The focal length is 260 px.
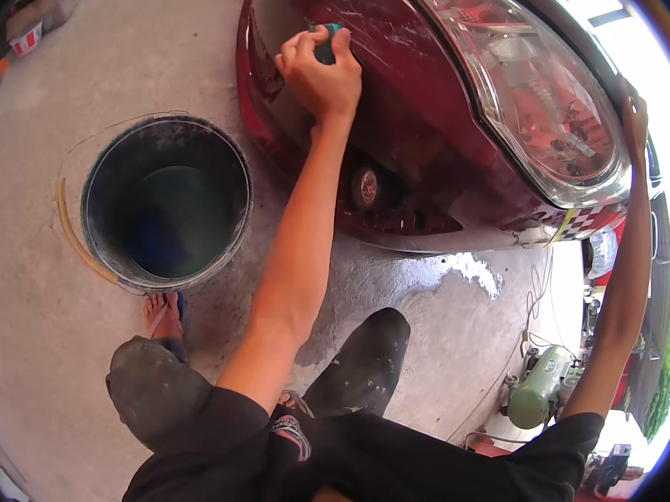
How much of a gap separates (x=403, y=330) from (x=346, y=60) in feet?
1.86

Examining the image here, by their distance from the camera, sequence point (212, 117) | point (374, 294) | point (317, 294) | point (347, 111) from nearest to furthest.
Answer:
point (347, 111) < point (317, 294) < point (212, 117) < point (374, 294)

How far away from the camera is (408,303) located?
3.290ft

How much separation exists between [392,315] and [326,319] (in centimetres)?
27.3

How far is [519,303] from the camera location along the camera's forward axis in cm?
175.2

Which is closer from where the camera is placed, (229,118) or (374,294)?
(229,118)

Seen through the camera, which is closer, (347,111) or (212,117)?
(347,111)

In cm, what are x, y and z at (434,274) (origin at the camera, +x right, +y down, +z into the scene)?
(45.5, 10.7, 111.4)

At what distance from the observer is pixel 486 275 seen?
140.3 centimetres

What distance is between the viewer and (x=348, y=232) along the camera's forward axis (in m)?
0.58

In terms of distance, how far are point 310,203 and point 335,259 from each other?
0.58 metres

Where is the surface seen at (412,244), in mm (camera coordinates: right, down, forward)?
(284, -25, 913)

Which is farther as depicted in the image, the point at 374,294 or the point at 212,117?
the point at 374,294

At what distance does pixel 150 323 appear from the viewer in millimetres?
518

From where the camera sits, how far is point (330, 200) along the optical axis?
299 mm

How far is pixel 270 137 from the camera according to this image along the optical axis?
52.4cm

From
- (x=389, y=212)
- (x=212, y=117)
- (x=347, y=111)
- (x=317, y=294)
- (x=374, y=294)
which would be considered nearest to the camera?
(x=347, y=111)

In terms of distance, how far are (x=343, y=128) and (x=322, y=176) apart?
6.4 cm

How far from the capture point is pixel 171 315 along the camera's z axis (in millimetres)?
555

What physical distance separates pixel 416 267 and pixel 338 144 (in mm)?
864

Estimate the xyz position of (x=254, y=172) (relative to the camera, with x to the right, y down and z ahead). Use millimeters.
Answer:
(-245, -245, 747)

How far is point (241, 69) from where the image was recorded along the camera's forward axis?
1.765 ft

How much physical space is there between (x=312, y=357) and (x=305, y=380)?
0.272ft
